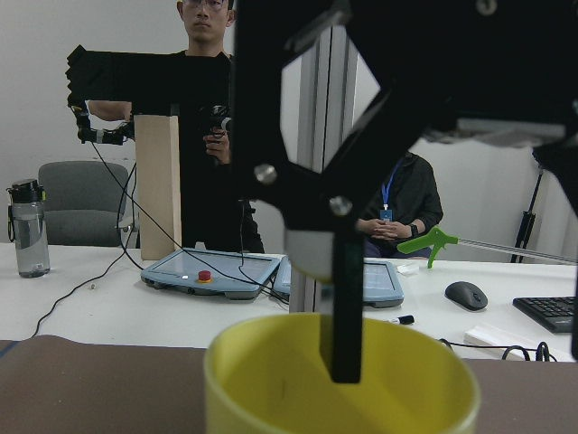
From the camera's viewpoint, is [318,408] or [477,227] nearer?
[318,408]

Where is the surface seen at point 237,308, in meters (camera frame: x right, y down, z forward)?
(-0.112, 0.195, 0.916)

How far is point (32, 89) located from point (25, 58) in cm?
15.6

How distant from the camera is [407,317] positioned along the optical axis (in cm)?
87.8

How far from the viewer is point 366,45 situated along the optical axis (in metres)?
0.134

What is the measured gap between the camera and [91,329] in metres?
0.808

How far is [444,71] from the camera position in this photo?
4.97 inches

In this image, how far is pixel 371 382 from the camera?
150 mm

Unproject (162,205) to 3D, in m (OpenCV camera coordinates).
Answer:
(-0.348, -0.038, 1.149)

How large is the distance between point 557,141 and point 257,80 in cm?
10.0

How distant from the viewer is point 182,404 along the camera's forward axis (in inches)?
18.31

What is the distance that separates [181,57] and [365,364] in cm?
106.2

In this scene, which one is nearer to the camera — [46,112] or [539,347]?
[539,347]

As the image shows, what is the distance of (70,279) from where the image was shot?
1.033 m

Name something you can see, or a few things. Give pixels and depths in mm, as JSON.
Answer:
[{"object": "cup", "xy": [272, 381], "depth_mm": 144}]

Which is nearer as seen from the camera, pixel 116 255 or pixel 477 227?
pixel 116 255

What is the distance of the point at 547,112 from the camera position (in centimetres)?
13.1

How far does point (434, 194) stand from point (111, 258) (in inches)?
59.45
